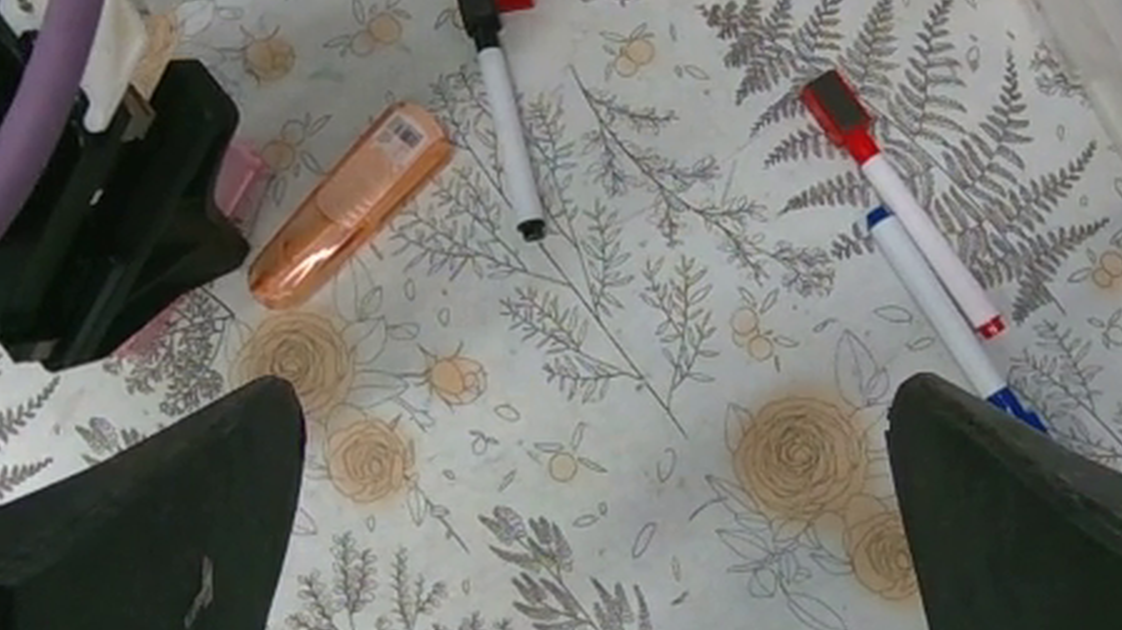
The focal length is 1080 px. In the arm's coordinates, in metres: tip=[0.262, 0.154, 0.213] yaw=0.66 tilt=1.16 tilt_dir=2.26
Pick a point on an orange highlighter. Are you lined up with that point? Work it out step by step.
Orange highlighter: pixel (393, 161)
Going straight down, the gripper lands at: (640, 508)
Error right in the image ~ -0.082 m
Error up in the image ~ 0.116 m
Image right, in the arm's axes = (cos(yaw), sin(yaw)) = (cos(0.66), sin(0.66)) = (0.790, 0.613)
Image up, in the arm's axes = (-sin(yaw), cos(yaw)) = (-0.613, 0.790)
Move = error right * image right + error up * image up = -0.082 * (0.790, 0.613) + 0.116 * (-0.613, 0.790) = (-0.136, 0.041) m
New position = tip + move = (0.262, 0.154) + (-0.136, 0.041) = (0.126, 0.195) m
Length of the move = sqrt((-0.136)**2 + 0.041**2) = 0.142 m
Lined up (within 0.02 m)? 0.142 >= 0.02, so no
